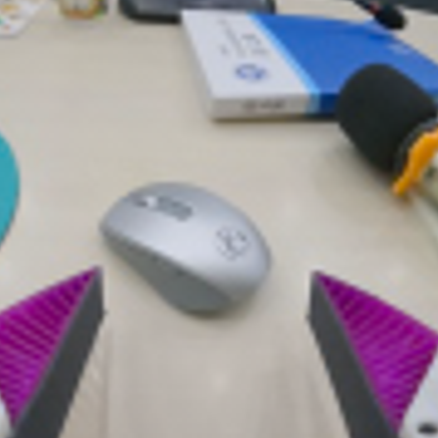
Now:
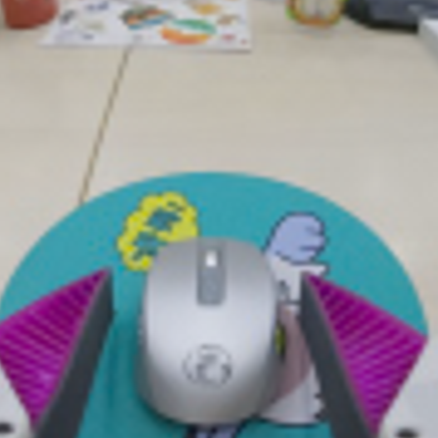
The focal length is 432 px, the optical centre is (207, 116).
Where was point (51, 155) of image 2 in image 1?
out of view
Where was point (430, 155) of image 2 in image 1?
[107, 107]
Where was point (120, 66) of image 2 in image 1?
out of view
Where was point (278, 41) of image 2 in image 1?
[43, 30]
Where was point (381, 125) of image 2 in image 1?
[79, 86]
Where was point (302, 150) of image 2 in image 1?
[1, 98]
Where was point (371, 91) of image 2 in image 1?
[91, 63]
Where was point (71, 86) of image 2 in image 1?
out of view
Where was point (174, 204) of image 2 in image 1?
out of view
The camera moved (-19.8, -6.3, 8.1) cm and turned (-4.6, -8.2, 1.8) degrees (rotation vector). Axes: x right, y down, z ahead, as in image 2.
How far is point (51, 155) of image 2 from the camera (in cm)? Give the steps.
In image 1: out of view, so can't triangulate
Estimated depth ~ 28.8 cm
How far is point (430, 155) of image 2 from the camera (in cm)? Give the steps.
In image 1: (107, 107)
Lens distortion: too large to triangulate
Estimated depth ~ 28.7 cm
